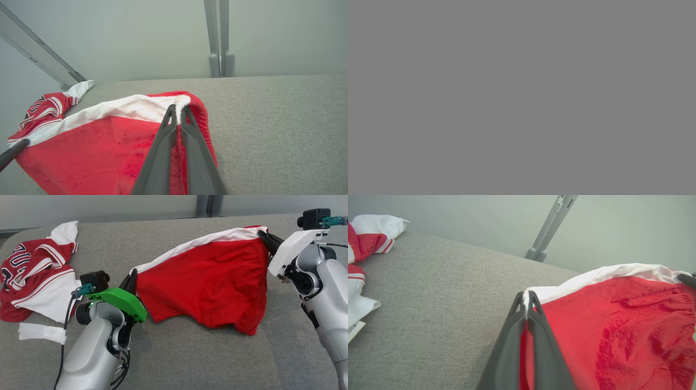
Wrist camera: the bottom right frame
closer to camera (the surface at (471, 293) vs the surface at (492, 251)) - The surface at (471, 293).
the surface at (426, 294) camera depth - 19 cm.
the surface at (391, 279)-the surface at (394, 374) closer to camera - The surface at (394, 374).
